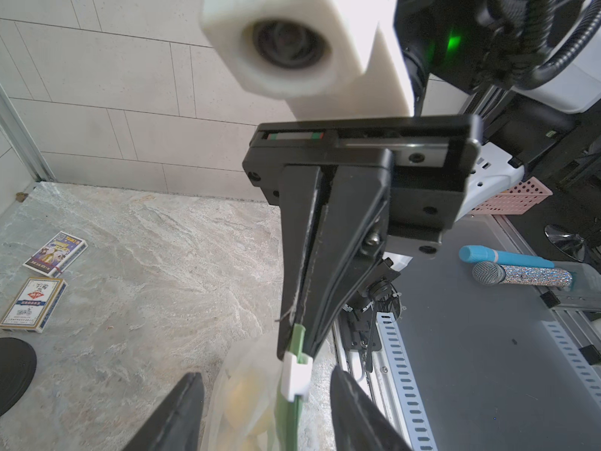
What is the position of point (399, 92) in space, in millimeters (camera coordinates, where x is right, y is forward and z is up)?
(39, 111, 51)

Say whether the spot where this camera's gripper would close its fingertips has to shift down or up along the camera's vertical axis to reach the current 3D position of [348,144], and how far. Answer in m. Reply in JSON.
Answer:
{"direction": "up", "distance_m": 0.087}

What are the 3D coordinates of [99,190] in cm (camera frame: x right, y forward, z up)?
(-49.7, 56.5, 8.1)

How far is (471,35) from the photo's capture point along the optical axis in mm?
164

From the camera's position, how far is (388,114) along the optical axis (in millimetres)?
121

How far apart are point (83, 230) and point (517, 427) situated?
2.872 feet

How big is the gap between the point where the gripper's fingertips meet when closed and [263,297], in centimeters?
41.1

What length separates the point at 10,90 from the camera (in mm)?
449

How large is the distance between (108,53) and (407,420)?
790 millimetres

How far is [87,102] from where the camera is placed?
48.6 centimetres

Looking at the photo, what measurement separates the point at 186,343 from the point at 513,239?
2.849ft

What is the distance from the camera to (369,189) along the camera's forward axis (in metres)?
0.108

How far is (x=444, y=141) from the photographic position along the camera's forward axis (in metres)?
0.112

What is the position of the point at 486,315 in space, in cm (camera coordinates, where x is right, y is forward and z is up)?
(39.0, 58.6, -18.2)

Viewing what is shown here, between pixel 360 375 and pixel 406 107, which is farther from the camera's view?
pixel 360 375

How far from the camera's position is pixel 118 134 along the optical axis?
53.9cm

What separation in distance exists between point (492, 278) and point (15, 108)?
1105 mm

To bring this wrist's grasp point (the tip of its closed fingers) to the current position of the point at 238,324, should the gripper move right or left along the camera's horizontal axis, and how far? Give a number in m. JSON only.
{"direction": "left", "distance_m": 0.104}

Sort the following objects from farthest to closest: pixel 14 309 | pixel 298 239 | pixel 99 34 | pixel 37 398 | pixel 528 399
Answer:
pixel 528 399, pixel 99 34, pixel 14 309, pixel 37 398, pixel 298 239

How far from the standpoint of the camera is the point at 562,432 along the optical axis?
46.4 cm

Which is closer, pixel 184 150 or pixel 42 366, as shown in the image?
pixel 42 366

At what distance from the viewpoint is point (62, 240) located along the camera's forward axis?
445 mm

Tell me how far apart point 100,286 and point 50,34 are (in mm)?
436

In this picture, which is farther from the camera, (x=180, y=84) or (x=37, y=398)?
(x=180, y=84)

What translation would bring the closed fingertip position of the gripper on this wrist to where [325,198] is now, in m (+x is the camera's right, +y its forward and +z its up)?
(0.023, 0.026, 0.065)

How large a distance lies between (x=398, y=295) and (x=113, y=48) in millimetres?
718

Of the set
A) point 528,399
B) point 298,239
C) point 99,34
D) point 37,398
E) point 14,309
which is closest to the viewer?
point 298,239
